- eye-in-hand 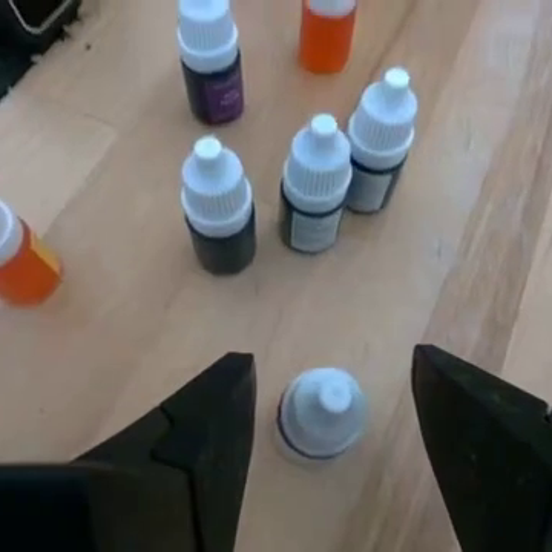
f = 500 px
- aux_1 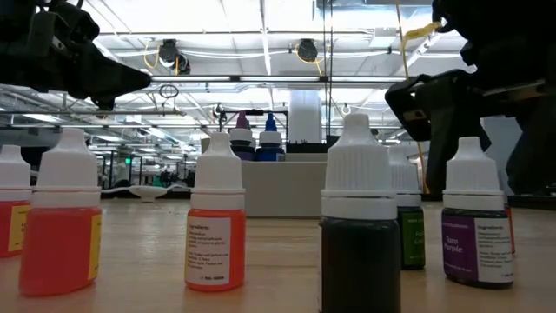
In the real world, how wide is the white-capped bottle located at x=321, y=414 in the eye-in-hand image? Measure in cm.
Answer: 1.9 cm or so.
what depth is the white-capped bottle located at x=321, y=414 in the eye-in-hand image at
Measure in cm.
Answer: Somewhere near 9.4 cm.
